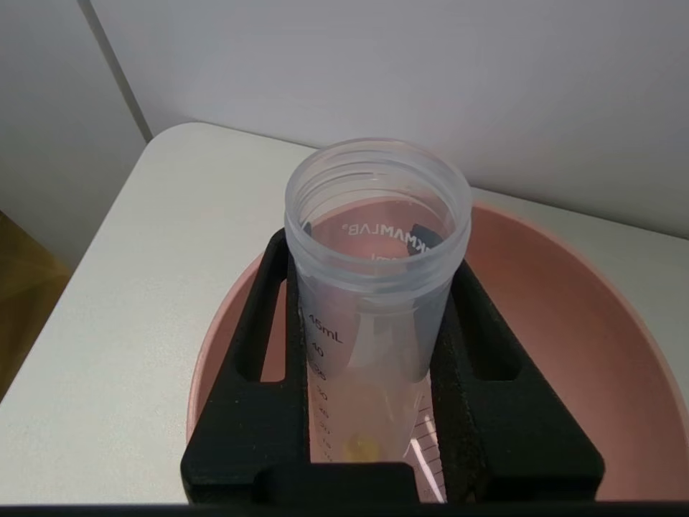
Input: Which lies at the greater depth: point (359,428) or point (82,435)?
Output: Point (82,435)
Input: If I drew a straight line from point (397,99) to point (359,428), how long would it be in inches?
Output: 6.1 inches
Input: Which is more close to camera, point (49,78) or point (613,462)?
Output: Point (613,462)
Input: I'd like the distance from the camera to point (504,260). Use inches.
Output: 7.1 inches
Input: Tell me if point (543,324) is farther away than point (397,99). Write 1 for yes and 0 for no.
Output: 0
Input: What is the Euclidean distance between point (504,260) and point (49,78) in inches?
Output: 11.4 inches
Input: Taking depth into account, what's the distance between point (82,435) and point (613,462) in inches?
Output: 8.3 inches
